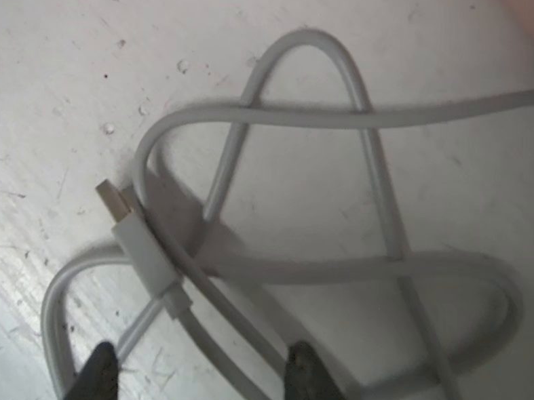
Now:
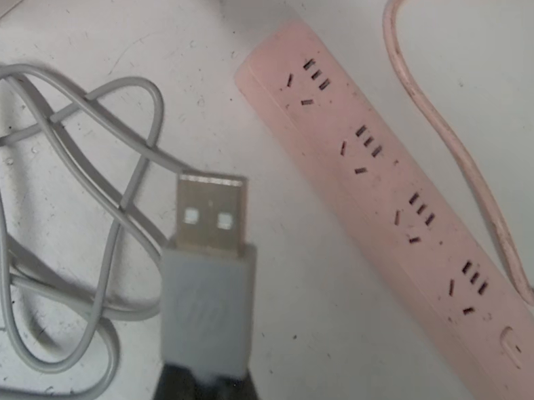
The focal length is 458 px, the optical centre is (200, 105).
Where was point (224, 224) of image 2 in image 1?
moved
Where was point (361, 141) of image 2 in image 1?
out of view
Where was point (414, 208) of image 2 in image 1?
out of view
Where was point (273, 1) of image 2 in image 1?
out of view
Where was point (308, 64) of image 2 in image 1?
out of view
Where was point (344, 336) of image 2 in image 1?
out of view
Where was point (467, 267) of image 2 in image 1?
out of view
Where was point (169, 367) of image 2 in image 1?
on the gripper
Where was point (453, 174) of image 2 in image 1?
out of view
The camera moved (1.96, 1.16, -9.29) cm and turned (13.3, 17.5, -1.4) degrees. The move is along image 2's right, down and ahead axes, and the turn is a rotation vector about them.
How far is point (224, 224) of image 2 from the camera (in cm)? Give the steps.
Match in image 1: it moved, so can't triangulate
Depth by eye ≈ 7.9 cm
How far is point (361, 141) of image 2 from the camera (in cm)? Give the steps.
Match in image 1: out of view, so can't triangulate
Depth by eye ≈ 23.5 cm
